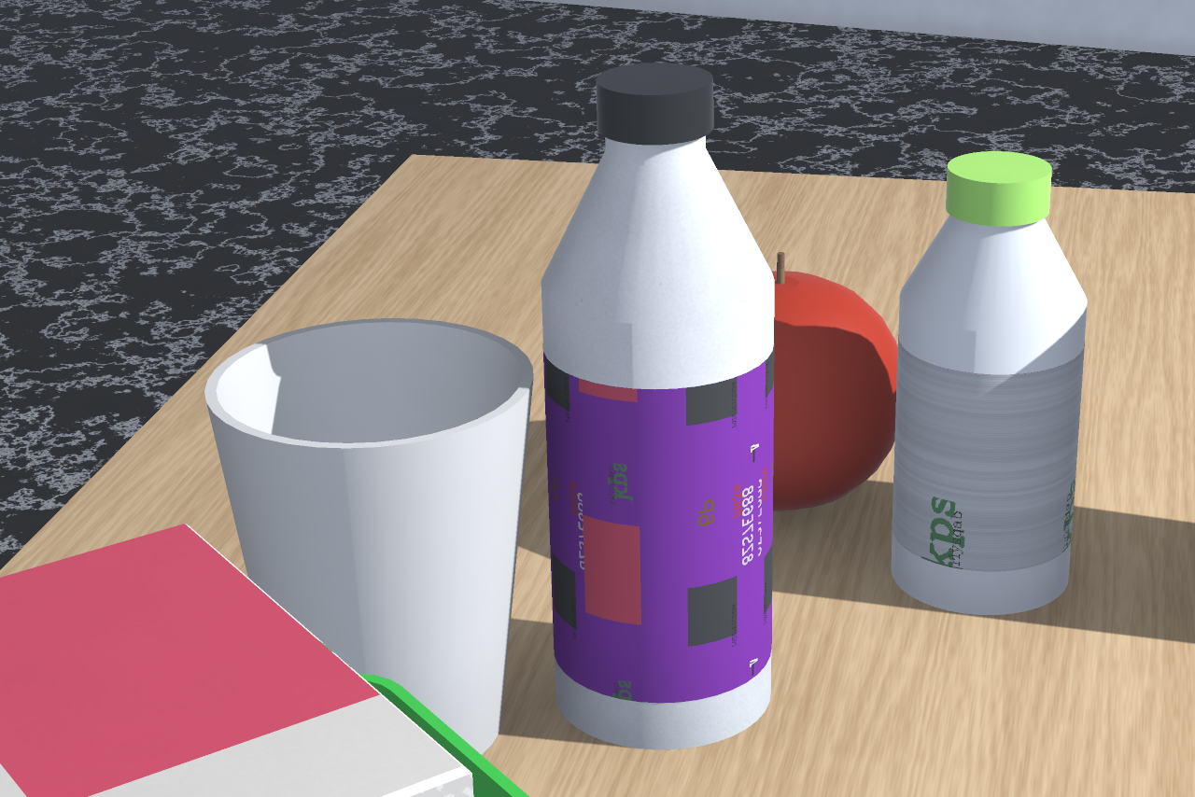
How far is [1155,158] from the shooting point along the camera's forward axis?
339.6cm

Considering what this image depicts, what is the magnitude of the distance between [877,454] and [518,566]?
12.1cm

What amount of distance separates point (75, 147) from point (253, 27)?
0.743m

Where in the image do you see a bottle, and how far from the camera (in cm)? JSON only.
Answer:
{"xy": [989, 398], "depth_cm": 66.5}

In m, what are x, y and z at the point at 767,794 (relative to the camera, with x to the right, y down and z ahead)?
(0.045, 0.105, 0.608)

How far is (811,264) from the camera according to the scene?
97.4cm

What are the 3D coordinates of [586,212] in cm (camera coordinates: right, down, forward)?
(-0.3, -4.8, 59.1)

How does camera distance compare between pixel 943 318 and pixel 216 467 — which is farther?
pixel 216 467

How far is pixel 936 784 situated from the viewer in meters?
0.611

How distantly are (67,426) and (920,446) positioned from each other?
2.036 meters

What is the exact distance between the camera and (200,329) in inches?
112.51

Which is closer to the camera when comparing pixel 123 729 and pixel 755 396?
pixel 123 729

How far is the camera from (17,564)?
739 mm

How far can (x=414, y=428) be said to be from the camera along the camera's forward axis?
64.6cm

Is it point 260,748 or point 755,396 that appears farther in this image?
point 755,396

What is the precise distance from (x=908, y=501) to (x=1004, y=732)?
8.9 centimetres

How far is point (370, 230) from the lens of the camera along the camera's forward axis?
1027 millimetres

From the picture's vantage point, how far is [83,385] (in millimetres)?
2704
